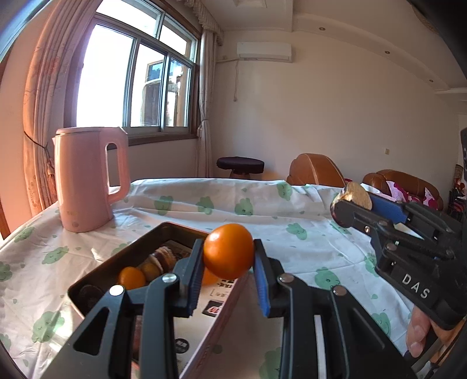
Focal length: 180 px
Operator: How much jaw opening does the smooth orange @ (229, 247) require?
A: 1.5 cm
B: 3.0 cm
Robot: B: 3.0 cm
Operator: I want to know how far the smooth orange @ (229, 247) is from the camera.
A: 10.1 cm
B: 5.6 cm
Robot: A: 10.1 cm
